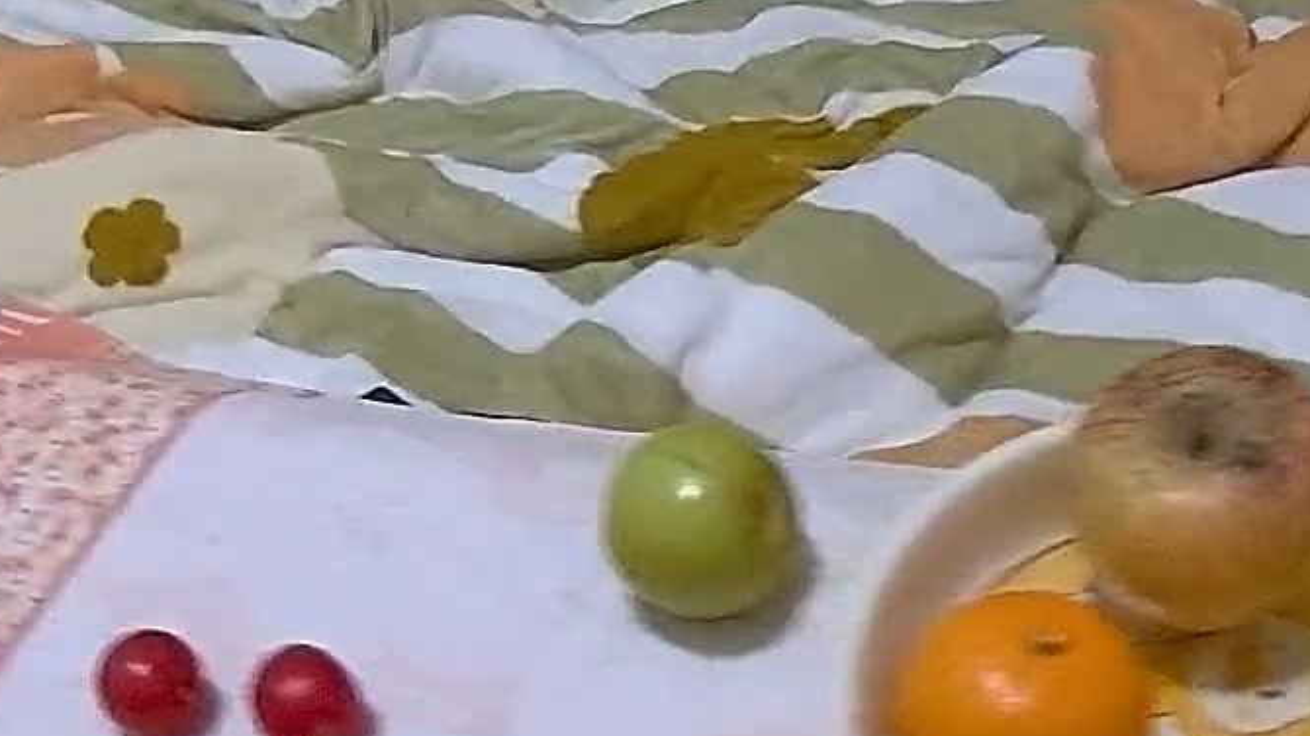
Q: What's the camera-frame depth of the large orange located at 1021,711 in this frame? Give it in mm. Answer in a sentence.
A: In this image, the depth of the large orange located at 1021,711 is roughly 314 millimeters.
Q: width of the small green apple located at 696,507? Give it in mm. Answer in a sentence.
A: To grasp the small green apple located at 696,507, the gripper must open about 51 millimeters.
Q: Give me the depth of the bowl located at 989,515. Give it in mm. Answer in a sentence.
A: The picture puts the bowl located at 989,515 at a depth of 390 millimeters.
